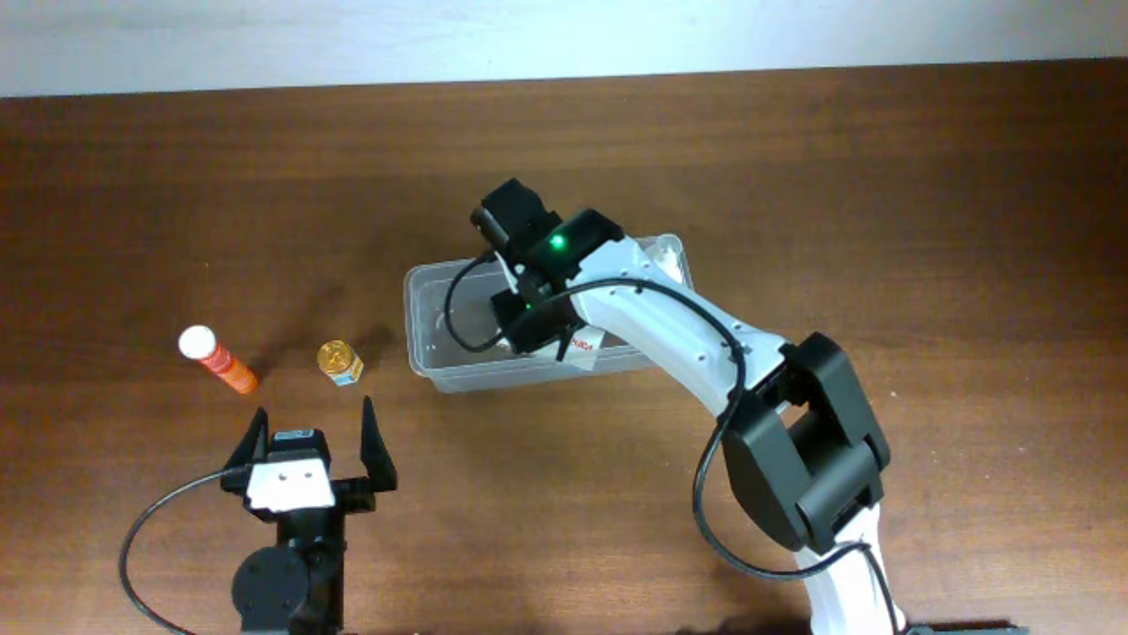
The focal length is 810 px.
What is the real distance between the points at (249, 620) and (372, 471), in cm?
17.1
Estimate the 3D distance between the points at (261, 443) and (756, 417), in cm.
48.4
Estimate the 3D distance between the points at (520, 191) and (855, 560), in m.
0.396
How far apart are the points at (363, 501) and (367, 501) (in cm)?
0.3
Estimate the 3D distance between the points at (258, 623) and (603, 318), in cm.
33.6
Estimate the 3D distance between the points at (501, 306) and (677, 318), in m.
0.283
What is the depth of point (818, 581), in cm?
60.5
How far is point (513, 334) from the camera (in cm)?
79.7
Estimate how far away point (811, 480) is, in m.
0.510
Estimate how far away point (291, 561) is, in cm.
59.9
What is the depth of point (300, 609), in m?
0.593
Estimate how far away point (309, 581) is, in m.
0.593
